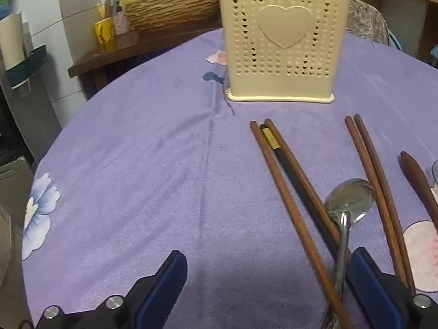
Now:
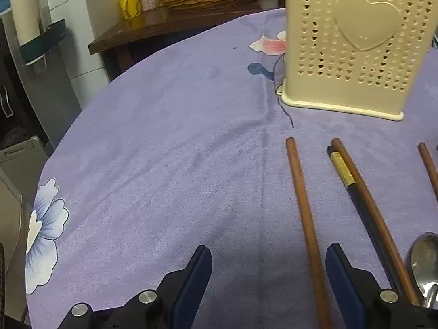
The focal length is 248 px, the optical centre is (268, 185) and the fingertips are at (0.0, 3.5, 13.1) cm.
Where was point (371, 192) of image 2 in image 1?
[295, 154]
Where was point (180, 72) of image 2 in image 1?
[149, 84]
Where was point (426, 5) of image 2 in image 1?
[333, 1]
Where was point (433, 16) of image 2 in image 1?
[341, 9]
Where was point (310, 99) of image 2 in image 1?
[250, 93]
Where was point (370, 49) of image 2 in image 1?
[291, 45]
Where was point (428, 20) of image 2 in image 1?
[337, 14]
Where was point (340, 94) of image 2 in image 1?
[274, 86]
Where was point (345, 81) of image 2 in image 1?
[276, 74]
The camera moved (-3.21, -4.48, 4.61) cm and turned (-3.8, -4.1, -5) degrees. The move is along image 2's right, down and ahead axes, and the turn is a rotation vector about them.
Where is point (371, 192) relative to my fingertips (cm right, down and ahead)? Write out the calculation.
Match in image 1: (295, 154)
Lens distortion: too large to triangulate
Depth by eye: about 17.1 cm
Right of the camera: about 7.6 cm
Down from the camera: about 0.5 cm
From the fingertips = (right, down, depth) - fingertips = (7.6, 0.5, 17.1) - (0.0, 3.5, 13.1) = (7.6, -3.0, 4.0) cm
Is that point where the fingertips would close? no
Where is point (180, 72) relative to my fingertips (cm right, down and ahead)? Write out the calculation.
Match in image 1: (149, 84)
Lens distortion: too large to triangulate
Depth by eye: about 28.5 cm
Right of the camera: about -11.5 cm
Down from the camera: about -14.7 cm
From the fingertips = (right, down, depth) - fingertips = (-11.5, -14.7, 28.5) - (0.0, 3.5, 13.1) = (-11.5, -18.2, 15.4) cm
Is that point where the fingertips would close? no
